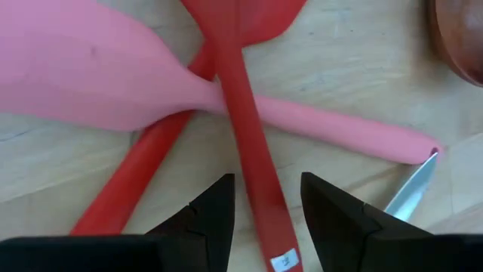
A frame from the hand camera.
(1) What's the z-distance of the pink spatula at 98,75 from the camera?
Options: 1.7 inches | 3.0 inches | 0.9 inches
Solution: 3.0 inches
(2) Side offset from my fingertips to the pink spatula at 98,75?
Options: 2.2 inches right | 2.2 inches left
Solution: 2.2 inches left
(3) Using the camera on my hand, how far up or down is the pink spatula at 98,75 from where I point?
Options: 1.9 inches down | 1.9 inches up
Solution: 1.9 inches up
